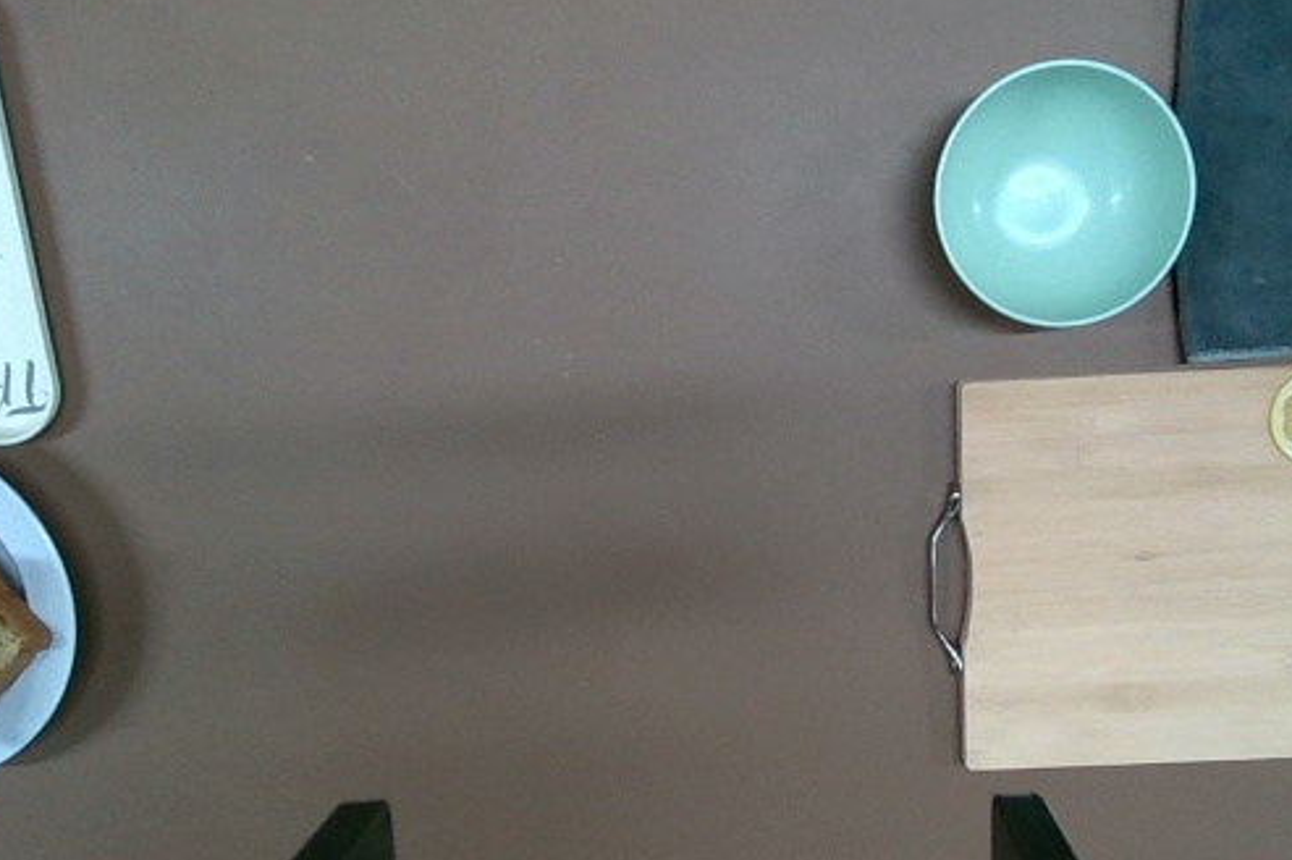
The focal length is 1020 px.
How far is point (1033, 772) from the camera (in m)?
0.617
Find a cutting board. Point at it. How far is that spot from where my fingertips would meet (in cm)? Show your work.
Where the fingertips would meet: pixel (696, 813), depth ≈ 16.4 cm
Cutting board: pixel (1172, 578), depth ≈ 59.1 cm
Forward = object depth - fingertip depth = 59.1 - 16.4 = 42.7 cm
Right of the fingertips ≈ 25.0 cm
Down from the fingertips ≈ 1.8 cm
Total distance = sqrt(forward^2 + right^2 + down^2) = sqrt(42.7^2 + 25.0^2 + 1.8^2) = 49.5 cm
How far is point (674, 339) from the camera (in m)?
0.582
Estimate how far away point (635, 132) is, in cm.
56.3
